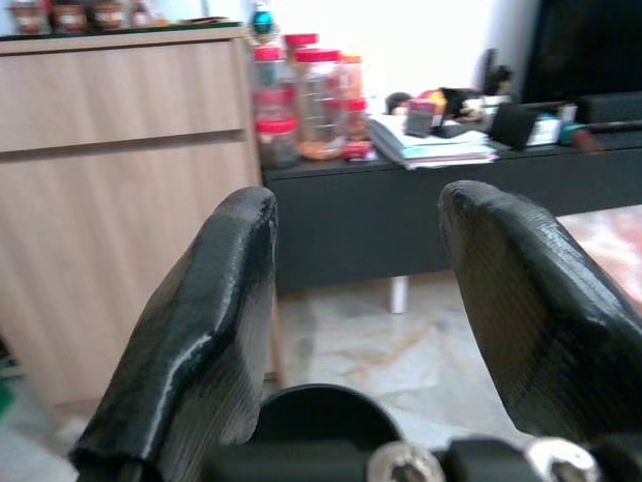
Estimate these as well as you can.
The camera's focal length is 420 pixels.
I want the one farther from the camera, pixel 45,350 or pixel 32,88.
Pixel 45,350.

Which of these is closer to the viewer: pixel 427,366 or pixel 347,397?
Pixel 347,397.

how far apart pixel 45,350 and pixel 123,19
71.2 centimetres.

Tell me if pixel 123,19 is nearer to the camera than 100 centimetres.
Yes.

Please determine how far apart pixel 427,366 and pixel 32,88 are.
108.1 centimetres.

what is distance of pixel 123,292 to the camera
89.6 centimetres.

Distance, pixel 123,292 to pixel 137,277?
5.0 centimetres.

